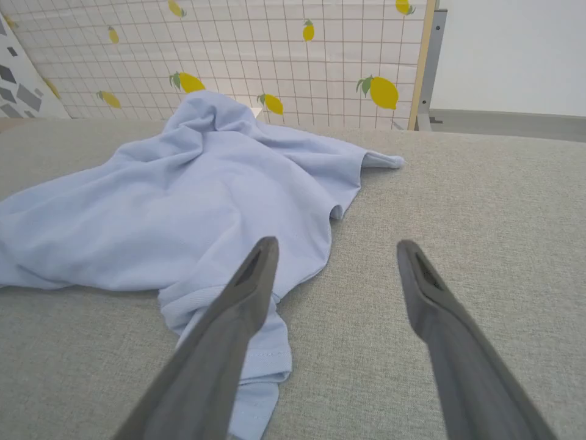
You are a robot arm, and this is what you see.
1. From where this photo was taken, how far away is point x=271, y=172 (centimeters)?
31.2
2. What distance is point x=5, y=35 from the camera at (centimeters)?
100.0
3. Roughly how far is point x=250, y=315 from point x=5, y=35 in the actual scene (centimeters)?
143.4
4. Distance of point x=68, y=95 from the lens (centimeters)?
113.1
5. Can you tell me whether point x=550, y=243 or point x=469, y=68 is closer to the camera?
point x=550, y=243
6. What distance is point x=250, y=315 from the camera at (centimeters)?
8.1
